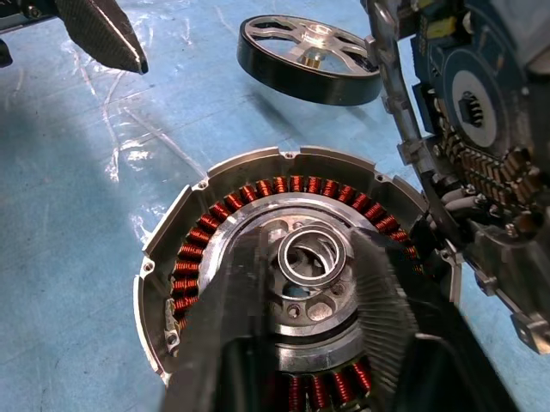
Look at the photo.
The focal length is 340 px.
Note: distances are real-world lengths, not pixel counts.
[request] Judging from the image, how far is the spot at pixel (x=326, y=117) from the spot at pixel (x=123, y=21)?
[reply] Somewhere around 11.2 centimeters.
[request] Roughly how far is the spot at pixel (x=402, y=248) from the spot at pixel (x=529, y=390) in the actual scene?
[reply] Best guess: 7.6 centimeters.
[request] Distance of the spot at pixel (x=166, y=347) relative to the spot at pixel (x=184, y=248)?
[reply] 3.0 centimeters or so.
[request] Can you tell how far the spot at pixel (x=402, y=248) is from the camera?
[reply] About 8.4 centimeters.
[request] i need the depth for the spot at pixel (x=326, y=117)
[reply] I'd say 19.0 centimeters.
[request] Depth estimate for the spot at pixel (x=166, y=347), please.
[reply] Looks like 9.4 centimeters.
